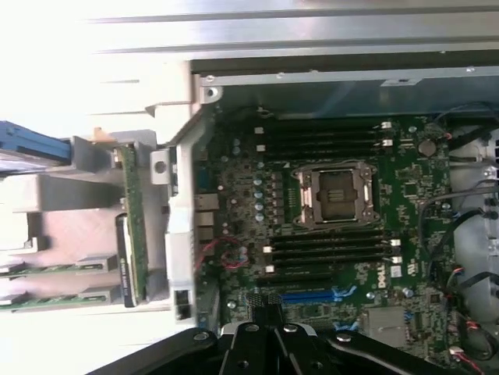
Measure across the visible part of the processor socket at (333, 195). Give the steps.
Actual span: about 8.3 cm
Edge pixels: (301, 198), (371, 192)
Span in pixels = sqrt((371 - 301)^2 + (198 - 192)^2) = 70 px
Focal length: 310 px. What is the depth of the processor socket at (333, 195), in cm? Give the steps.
Distance from the camera = focal length * actual span / span in pixels = 310 * 8.3 / 70 = 36.8 cm
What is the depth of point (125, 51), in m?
0.383
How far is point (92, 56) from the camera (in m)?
0.382
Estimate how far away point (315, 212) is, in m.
0.355
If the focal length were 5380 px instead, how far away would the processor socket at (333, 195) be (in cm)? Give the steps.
Distance from the camera = focal length * actual span / span in pixels = 5380 * 8.3 / 70 = 637.9 cm
